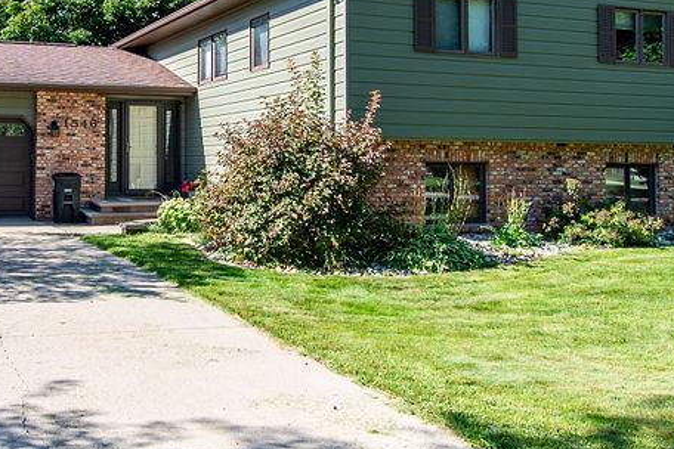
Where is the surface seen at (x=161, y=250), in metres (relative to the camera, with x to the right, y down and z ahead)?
(-2.39, 0.36, 11.29)

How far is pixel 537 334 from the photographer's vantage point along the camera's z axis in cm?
724

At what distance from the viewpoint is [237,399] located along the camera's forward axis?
16.4 ft

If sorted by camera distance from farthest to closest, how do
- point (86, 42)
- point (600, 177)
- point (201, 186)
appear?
point (86, 42) → point (600, 177) → point (201, 186)

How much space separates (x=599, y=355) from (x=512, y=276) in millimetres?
4018

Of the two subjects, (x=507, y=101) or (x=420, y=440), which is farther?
(x=507, y=101)

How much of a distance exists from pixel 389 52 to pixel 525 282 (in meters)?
4.30

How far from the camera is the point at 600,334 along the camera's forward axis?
24.1 feet

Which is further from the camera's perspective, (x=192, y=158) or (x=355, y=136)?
(x=192, y=158)

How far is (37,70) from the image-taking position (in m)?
16.5

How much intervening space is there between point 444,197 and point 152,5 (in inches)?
564

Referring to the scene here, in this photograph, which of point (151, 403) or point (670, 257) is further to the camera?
point (670, 257)

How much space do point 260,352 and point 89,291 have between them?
2.85 m

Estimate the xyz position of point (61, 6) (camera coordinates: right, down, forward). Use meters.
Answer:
(-8.45, -6.69, 24.36)

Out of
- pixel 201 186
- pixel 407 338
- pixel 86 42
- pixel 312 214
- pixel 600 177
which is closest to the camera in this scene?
pixel 407 338

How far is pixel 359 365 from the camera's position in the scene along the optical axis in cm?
580

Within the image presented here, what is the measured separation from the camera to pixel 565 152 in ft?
48.7

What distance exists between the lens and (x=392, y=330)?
7.07 metres

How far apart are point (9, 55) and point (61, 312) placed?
1207 cm

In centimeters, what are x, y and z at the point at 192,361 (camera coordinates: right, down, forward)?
(-100, 93, 580)

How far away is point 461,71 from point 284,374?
877 centimetres

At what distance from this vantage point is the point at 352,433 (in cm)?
453

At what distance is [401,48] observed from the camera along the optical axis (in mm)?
12758
